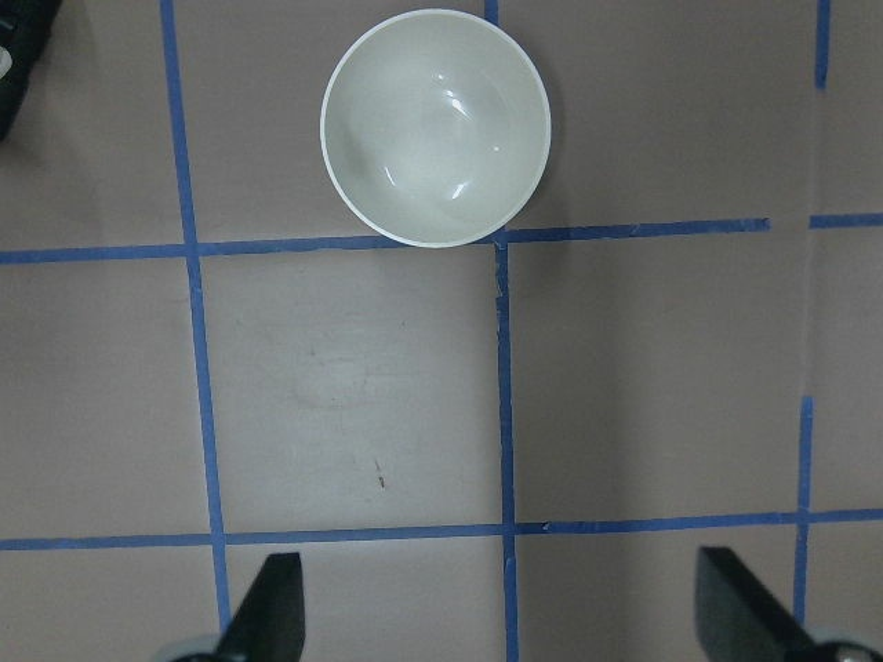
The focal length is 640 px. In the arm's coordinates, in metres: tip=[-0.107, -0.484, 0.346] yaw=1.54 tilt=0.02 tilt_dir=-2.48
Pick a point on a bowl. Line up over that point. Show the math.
Bowl: pixel (436, 123)
Where the gripper would land: (470, 363)
Offset right in the picture ~ -0.023 m
Offset up in the picture ~ 0.183 m
Picture right, in the arm's axes = (cos(yaw), sin(yaw)) = (cos(1.54), sin(1.54)) = (0.031, 1.000)
Picture up, in the arm's axes = (-sin(yaw), cos(yaw)) = (-1.000, 0.031)
Move = offset right * picture right + offset up * picture up = -0.023 * (0.031, 1.000) + 0.183 * (-1.000, 0.031) = (-0.184, -0.017) m
Goal = tip + move = (-0.107, -0.484) + (-0.184, -0.017) = (-0.291, -0.501) m
Length of the move = sqrt((-0.184)**2 + (-0.017)**2) = 0.185 m
Lined up before moving (within 0.02 m)? 0.185 >= 0.02, so no
